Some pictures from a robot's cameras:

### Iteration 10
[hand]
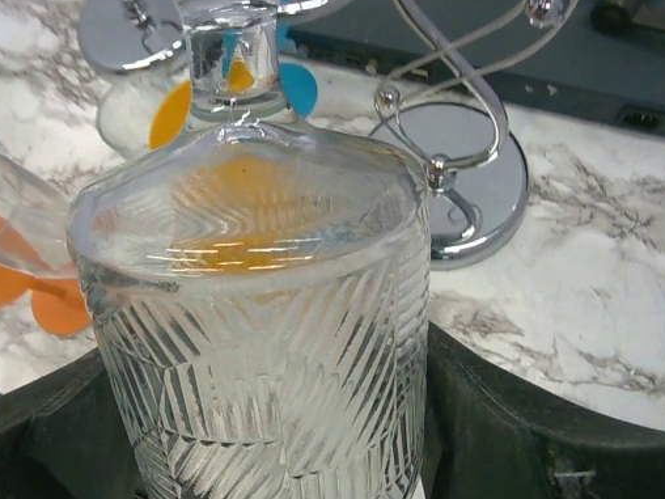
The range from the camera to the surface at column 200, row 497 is 88 millimeters.
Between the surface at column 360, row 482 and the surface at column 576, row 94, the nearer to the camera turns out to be the surface at column 360, row 482.
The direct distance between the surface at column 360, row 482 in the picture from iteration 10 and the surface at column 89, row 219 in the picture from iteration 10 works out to 66 millimeters.

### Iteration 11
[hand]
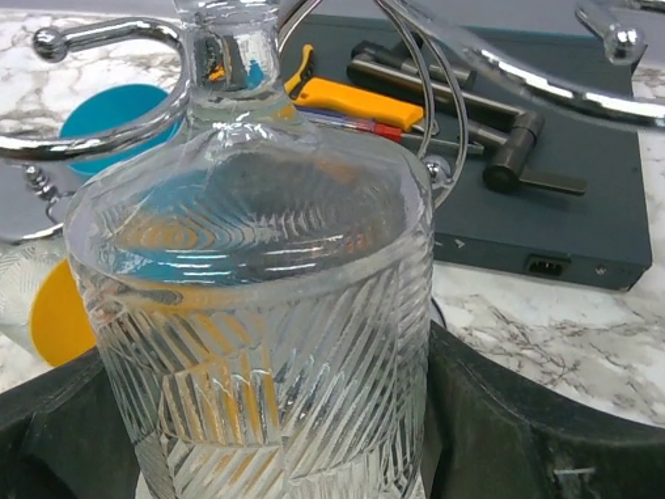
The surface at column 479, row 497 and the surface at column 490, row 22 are 606 millimeters apart.
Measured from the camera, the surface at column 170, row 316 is 71 millimeters away.
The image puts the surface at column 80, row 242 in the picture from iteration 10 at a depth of 80 millimeters.

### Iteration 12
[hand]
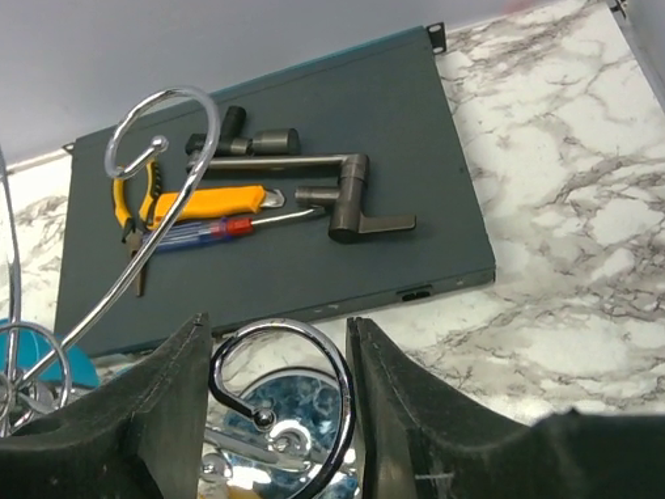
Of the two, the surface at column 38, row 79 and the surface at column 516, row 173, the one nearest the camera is the surface at column 516, row 173.
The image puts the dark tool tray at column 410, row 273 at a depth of 446 millimeters.
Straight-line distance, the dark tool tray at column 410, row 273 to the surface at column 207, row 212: 212 millimeters.
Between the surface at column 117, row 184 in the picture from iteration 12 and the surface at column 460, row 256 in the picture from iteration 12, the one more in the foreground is the surface at column 460, row 256 in the picture from iteration 12.
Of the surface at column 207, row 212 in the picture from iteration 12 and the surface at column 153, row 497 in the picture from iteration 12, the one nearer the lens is the surface at column 153, row 497 in the picture from iteration 12.

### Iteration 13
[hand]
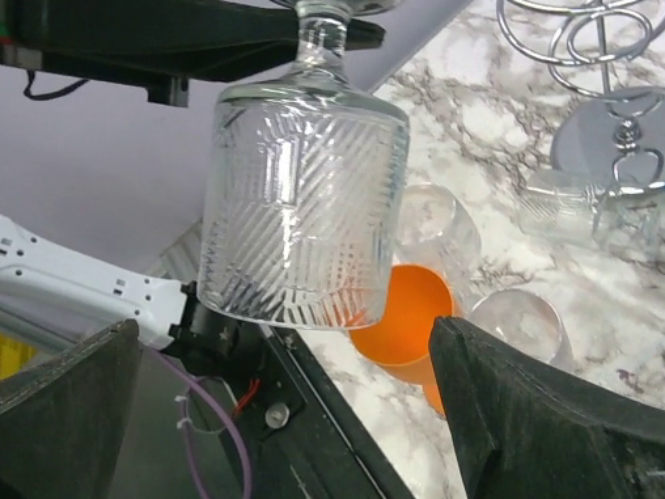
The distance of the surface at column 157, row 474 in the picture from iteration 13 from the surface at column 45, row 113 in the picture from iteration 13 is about 467 millimeters.

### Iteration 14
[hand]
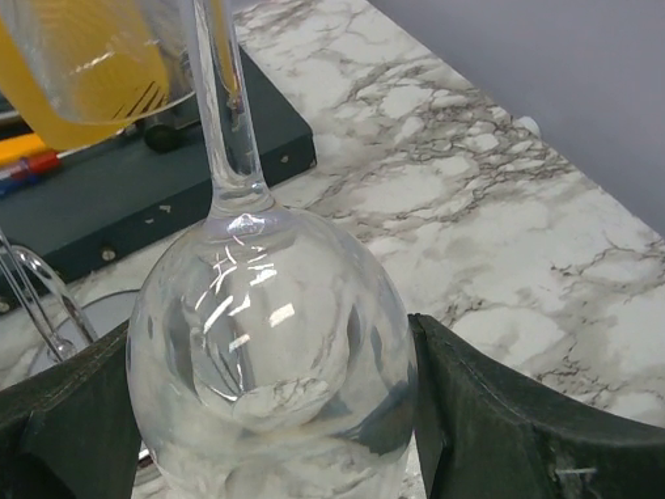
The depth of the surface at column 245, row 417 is 95 millimeters.

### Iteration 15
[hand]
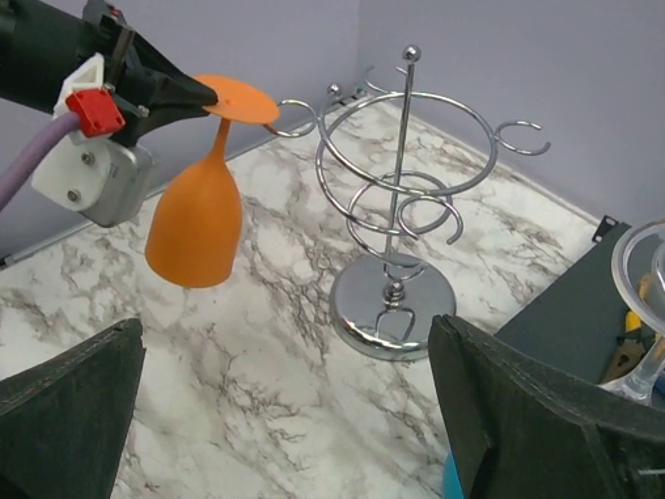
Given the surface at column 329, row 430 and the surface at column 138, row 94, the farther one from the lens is the surface at column 329, row 430.
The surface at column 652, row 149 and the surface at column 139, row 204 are 610 millimeters apart.
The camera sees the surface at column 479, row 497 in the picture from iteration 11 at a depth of 90 millimeters.
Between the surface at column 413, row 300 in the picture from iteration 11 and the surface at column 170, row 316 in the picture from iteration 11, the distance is 40 millimeters.
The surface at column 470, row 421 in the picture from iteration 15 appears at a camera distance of 117 millimeters.
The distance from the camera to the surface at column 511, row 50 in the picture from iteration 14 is 515 millimeters.
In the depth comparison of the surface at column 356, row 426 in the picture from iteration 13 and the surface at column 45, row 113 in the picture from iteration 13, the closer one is the surface at column 356, row 426 in the picture from iteration 13.
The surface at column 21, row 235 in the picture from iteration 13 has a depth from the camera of 448 millimeters.
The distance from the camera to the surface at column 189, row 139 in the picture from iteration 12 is 553 millimeters.
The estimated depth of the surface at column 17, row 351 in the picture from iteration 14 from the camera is 395 millimeters.
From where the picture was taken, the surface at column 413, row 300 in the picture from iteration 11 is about 88 millimeters away.
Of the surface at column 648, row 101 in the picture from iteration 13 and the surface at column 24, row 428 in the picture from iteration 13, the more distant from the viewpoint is the surface at column 648, row 101 in the picture from iteration 13.
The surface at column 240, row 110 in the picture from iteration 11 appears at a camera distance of 84 millimeters.
